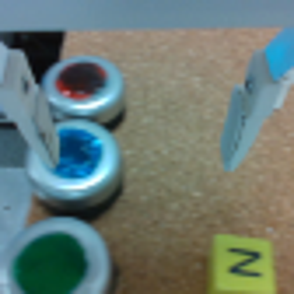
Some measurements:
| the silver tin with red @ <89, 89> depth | 299 millimetres |
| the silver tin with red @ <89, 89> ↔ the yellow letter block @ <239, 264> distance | 174 millimetres |
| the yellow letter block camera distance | 225 millimetres |
